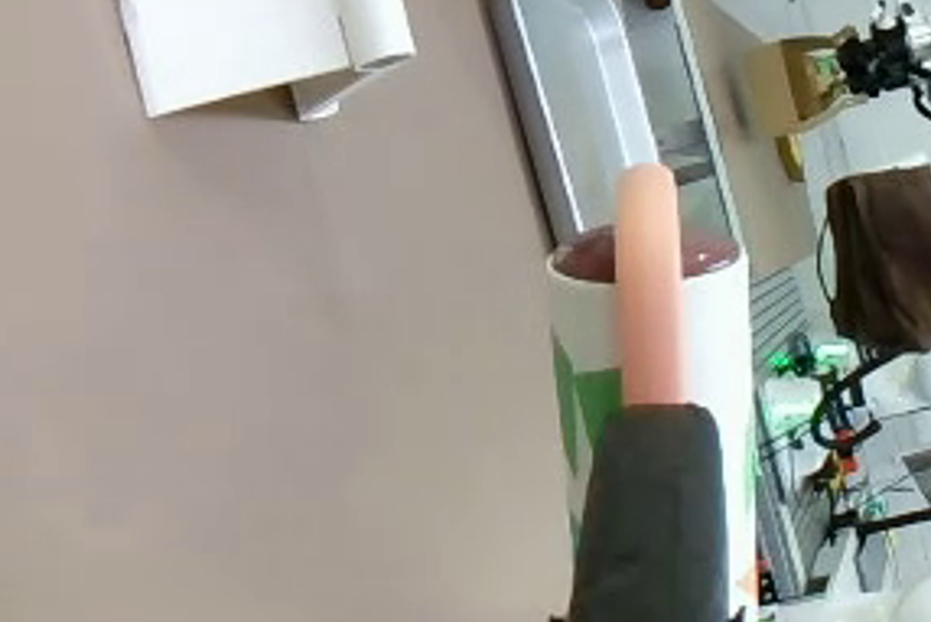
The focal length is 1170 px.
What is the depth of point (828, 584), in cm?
259.0
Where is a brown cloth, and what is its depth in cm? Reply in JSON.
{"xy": [890, 297], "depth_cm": 98.6}
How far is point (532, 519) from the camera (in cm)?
71.6
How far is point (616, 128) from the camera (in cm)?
111.3
